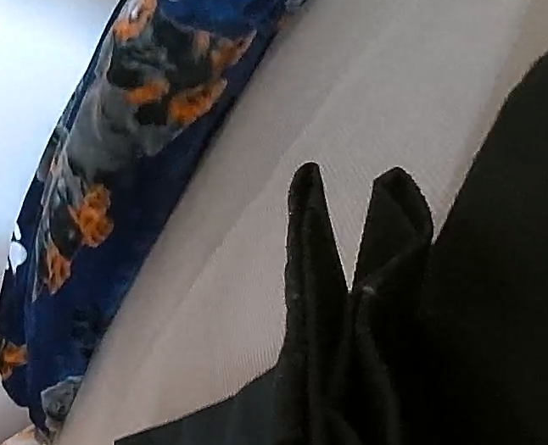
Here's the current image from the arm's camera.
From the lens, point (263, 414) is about 226 mm away.
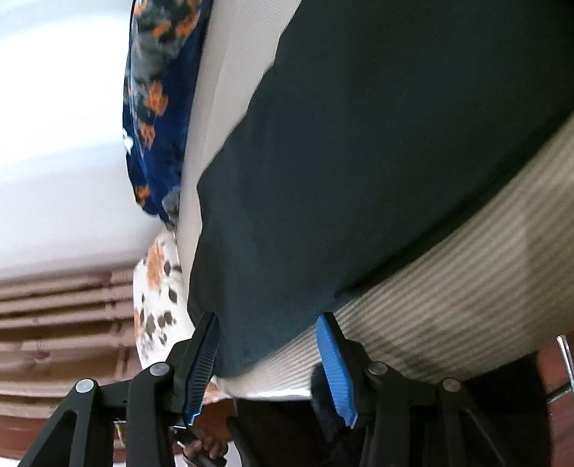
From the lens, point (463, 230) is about 75 mm away.
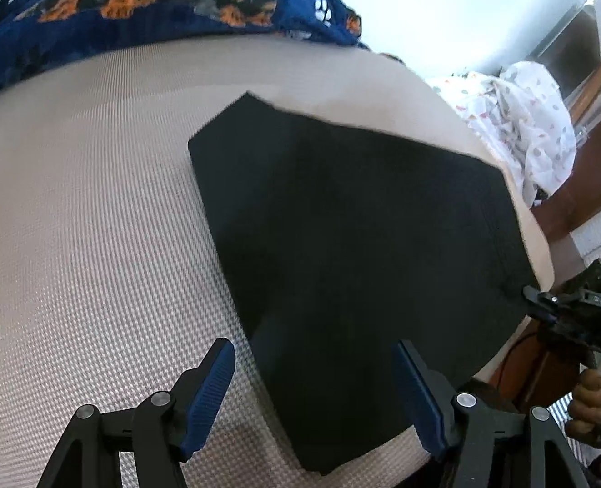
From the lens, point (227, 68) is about 279 mm away.
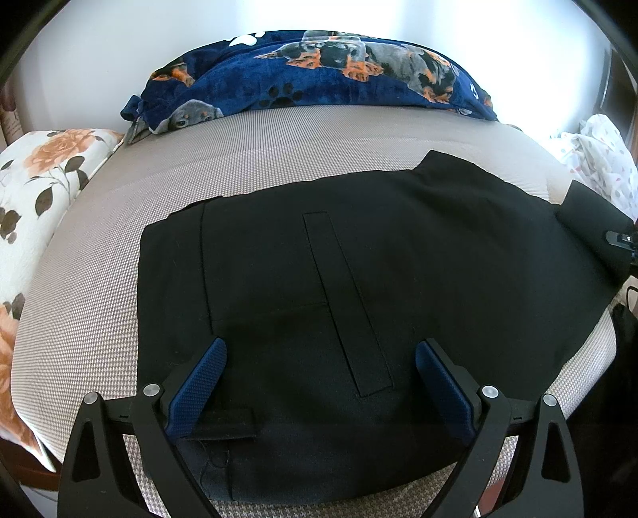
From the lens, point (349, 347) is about 105 mm away.
